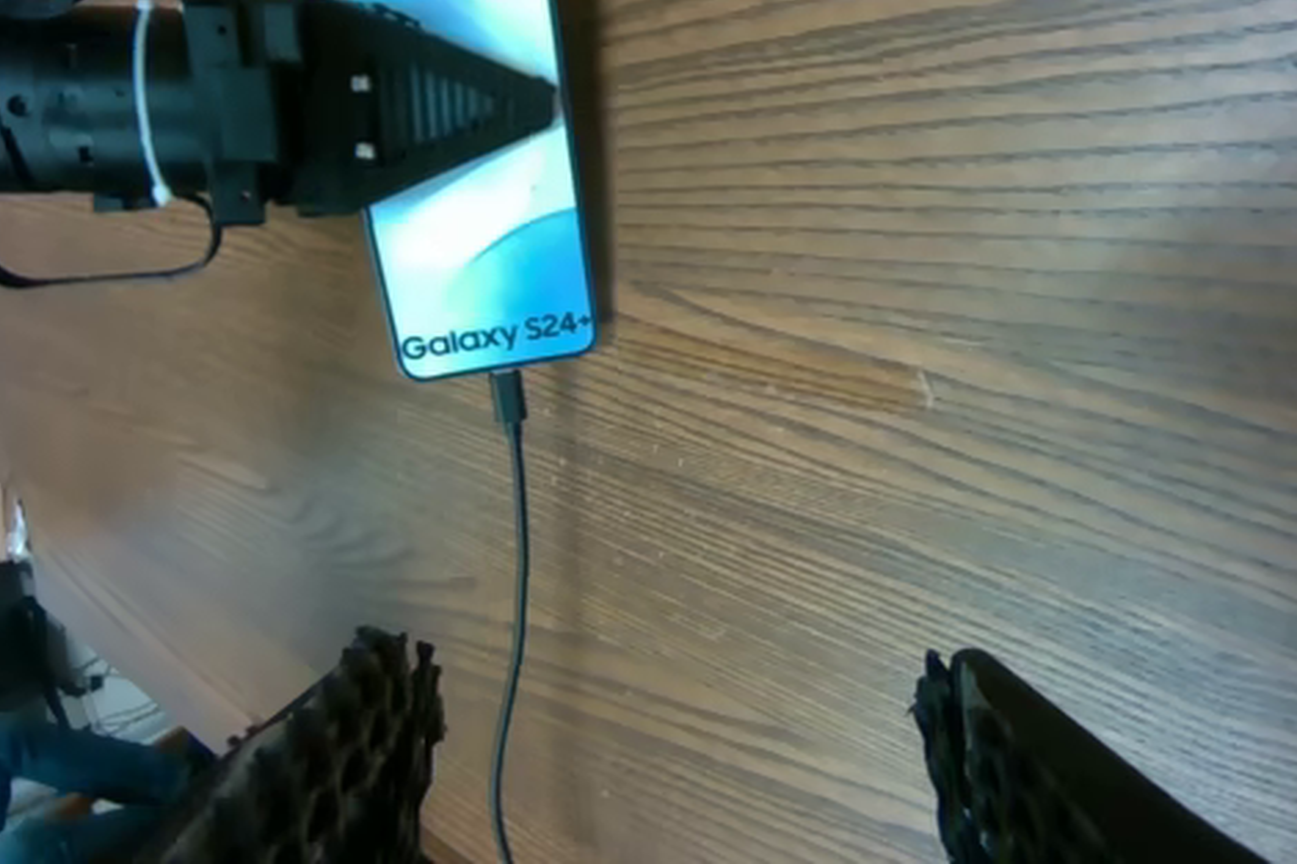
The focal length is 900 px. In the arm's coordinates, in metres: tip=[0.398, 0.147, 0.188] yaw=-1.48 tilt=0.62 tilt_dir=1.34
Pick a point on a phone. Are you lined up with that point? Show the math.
Phone: pixel (473, 200)
Going straight down, the gripper lands at: (1090, 350)
Error right in the image ≈ -0.199 m
Error up in the image ≈ 0.036 m
Image right, in the arm's axes = (cos(yaw), sin(yaw)) = (cos(-1.48), sin(-1.48)) = (0.091, -0.996)
Image up, in the arm's axes = (-sin(yaw), cos(yaw)) = (0.996, 0.091)
Move = error right · image right + error up · image up = -0.199 · (0.091, -0.996) + 0.036 · (0.996, 0.091) = (0.018, 0.201) m
Goal = tip + move = (0.398, 0.147) + (0.018, 0.201) = (0.416, 0.348) m
Distance to move = √(0.018² + 0.201²) = 0.202 m
Lined up (within 0.02 m)? 0.202 ≥ 0.02, so no
